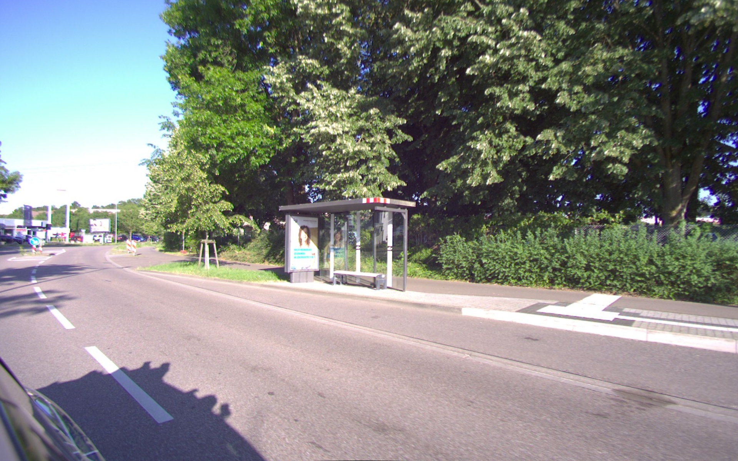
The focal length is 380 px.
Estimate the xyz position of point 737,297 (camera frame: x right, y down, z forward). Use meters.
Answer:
(8.18, 1.44, 8.39)

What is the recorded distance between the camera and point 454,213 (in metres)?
17.8

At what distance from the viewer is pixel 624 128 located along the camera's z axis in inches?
352

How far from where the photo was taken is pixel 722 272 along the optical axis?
8.85 m

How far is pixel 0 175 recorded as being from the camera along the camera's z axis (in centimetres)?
4600

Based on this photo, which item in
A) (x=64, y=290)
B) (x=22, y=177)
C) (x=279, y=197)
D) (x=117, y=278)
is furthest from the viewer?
(x=22, y=177)

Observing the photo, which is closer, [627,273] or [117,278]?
[627,273]

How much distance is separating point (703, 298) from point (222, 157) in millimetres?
16901

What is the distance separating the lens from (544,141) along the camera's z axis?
9.64 meters

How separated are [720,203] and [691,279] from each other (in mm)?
6543

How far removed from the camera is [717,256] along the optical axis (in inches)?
354

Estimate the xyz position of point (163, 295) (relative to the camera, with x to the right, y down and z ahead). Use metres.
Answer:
(-5.62, 1.81, 10.78)

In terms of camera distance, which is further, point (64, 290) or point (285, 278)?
point (285, 278)

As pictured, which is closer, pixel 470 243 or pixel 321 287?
pixel 321 287

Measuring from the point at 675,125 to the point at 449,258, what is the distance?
24.0 ft

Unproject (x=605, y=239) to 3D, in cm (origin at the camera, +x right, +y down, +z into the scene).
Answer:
(673, 29, 1063)

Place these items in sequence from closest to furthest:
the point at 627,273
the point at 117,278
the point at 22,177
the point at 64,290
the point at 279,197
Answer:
the point at 627,273, the point at 64,290, the point at 117,278, the point at 279,197, the point at 22,177

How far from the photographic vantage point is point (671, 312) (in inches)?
285

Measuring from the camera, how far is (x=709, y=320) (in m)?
6.56

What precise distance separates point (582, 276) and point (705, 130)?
561cm

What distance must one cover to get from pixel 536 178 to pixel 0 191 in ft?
202

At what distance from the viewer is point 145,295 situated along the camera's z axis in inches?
419

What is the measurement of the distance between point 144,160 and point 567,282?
601 inches
